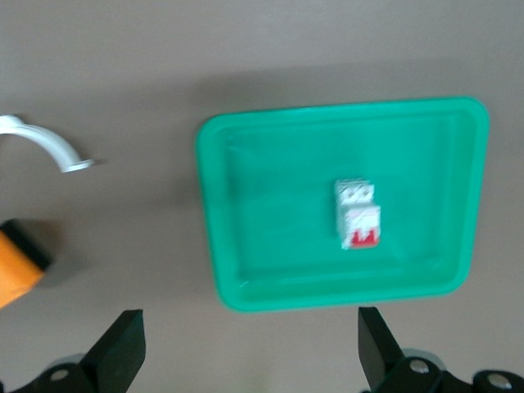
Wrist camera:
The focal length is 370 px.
how far left right up down to get on the white curved clamp
Round it.
left by 28 cm / up by 10 cm
How much farther forward along the gripper's pointing direction is the white curved clamp than the fingertips? Round it.
around 25 cm
